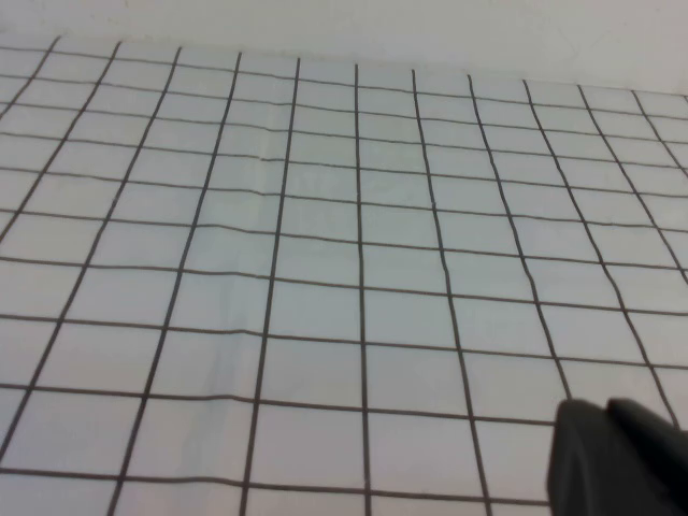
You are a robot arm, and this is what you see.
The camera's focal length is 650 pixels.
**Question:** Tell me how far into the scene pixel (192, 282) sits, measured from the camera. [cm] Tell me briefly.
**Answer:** The z-distance from the camera to pixel (192, 282) is 34.7 cm.

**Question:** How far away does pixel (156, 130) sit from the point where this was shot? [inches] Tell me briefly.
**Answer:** The distance between the lens and pixel (156, 130) is 17.9 in.

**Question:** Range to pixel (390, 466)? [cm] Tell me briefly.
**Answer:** Pixel (390, 466) appears at a camera distance of 28.0 cm.

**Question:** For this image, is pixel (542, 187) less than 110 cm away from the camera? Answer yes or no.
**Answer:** Yes.

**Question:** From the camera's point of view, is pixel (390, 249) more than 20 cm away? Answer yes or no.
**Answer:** Yes.

